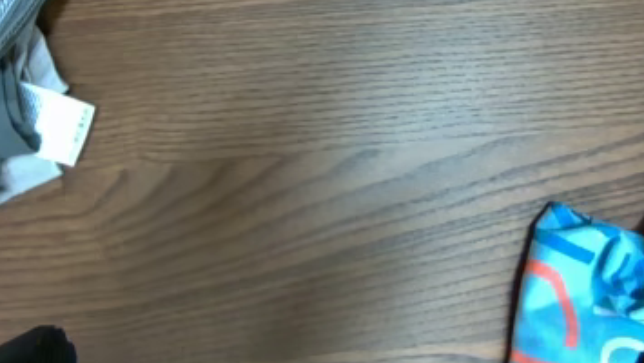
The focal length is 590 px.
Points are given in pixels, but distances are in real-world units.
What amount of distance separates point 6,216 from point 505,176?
0.296 metres

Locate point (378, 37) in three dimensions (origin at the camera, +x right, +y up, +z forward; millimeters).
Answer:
(34, 86, 345)

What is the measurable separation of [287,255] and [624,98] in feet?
0.728

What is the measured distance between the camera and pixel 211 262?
35.4 cm

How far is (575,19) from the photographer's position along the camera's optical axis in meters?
0.339

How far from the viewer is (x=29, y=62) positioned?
340 millimetres

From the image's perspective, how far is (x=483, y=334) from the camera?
0.349 metres

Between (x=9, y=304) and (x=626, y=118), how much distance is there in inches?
15.05

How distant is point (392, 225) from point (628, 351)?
0.467 feet

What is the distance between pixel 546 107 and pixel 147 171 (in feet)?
0.786

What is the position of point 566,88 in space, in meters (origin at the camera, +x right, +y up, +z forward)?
(0.147, 0.056, 0.341)

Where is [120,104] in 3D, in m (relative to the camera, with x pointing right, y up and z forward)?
(-0.118, 0.046, 0.353)

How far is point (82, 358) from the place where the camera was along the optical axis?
360mm

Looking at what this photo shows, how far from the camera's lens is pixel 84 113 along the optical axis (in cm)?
34.1

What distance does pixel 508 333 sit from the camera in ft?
1.142

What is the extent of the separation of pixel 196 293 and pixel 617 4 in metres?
0.304

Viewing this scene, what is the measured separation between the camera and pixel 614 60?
0.339 m

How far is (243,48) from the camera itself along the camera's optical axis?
0.349 metres
